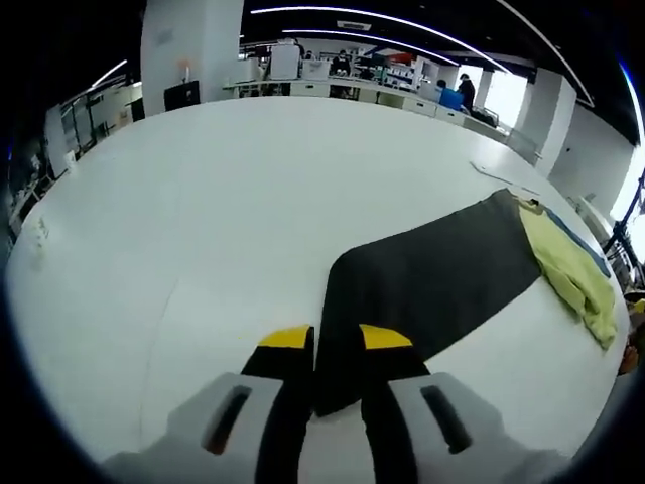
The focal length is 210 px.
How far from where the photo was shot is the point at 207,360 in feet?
0.319

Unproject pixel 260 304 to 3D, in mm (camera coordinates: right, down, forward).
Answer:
(-48, 45, 132)

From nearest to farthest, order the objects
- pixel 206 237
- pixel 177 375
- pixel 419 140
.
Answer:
pixel 177 375 < pixel 206 237 < pixel 419 140

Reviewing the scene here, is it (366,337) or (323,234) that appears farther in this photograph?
(323,234)

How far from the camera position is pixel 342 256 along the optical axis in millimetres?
168

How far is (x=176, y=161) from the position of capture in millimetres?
274

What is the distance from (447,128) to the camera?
668mm

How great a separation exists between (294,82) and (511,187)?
2.030 meters

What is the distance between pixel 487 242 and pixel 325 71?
222.5 centimetres

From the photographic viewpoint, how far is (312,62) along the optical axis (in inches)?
61.03

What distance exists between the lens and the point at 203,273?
14.1 centimetres

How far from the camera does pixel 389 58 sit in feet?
13.080

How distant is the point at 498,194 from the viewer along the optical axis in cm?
29.3

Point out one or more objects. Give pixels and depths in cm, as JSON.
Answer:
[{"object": "white table", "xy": [202, 232], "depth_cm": 17.1}]

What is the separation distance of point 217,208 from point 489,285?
282mm

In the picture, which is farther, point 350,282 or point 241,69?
point 241,69

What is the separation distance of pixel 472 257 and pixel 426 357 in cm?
12.0

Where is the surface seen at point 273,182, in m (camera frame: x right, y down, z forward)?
(-0.069, -0.065, 0.238)
